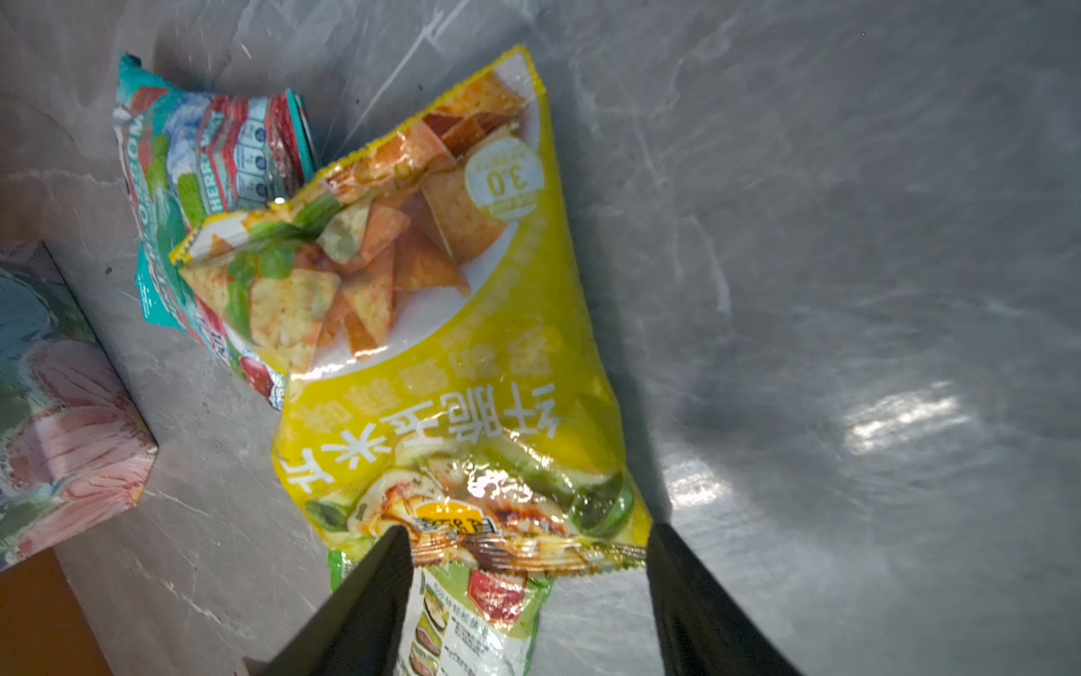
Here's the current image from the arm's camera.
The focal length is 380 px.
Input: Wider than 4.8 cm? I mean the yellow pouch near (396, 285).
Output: Yes
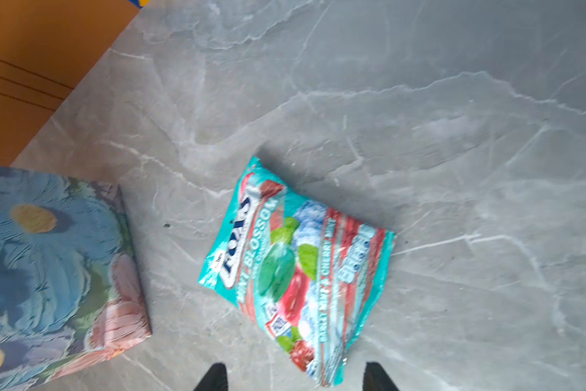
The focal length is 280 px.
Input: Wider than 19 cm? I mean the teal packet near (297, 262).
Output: No
